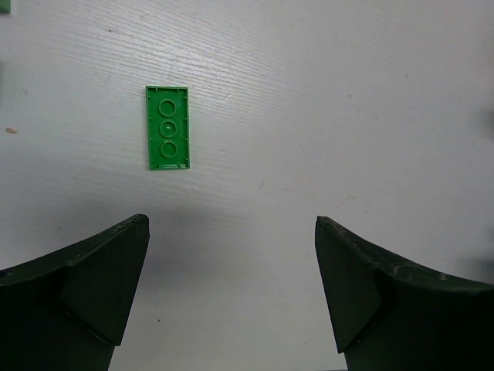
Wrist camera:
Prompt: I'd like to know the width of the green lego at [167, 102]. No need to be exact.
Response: 3 cm.

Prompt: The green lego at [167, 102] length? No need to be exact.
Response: 6 cm.

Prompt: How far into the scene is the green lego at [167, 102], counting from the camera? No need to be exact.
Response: 24 cm.

